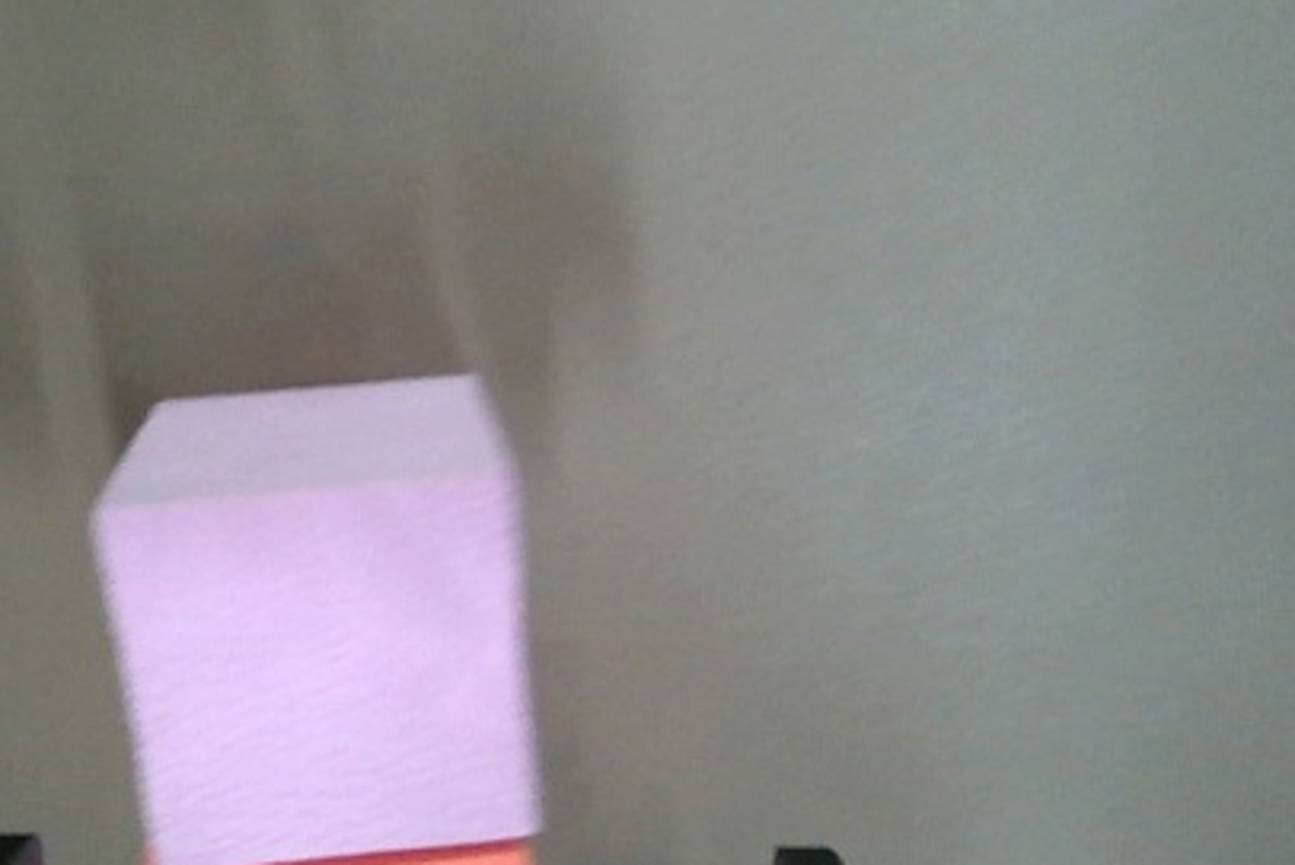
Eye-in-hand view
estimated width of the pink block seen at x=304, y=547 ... 5.7 cm.
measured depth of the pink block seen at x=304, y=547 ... 17.2 cm.
